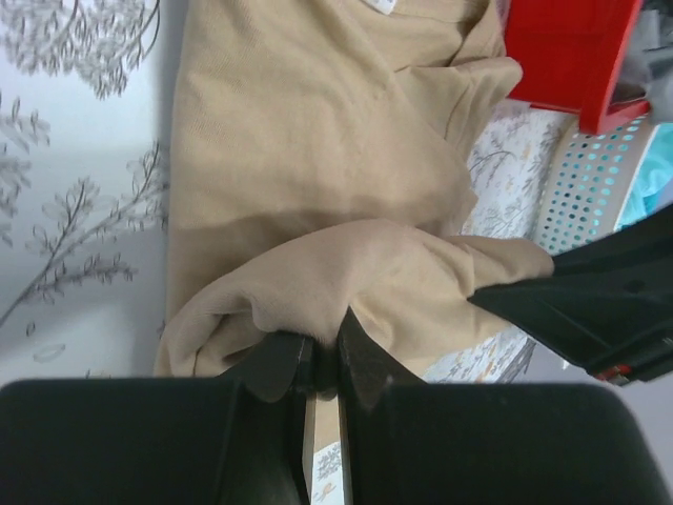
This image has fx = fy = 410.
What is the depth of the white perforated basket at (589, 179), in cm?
42.0
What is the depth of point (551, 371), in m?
0.805
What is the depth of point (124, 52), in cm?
12.0
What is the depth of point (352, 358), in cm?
8.9
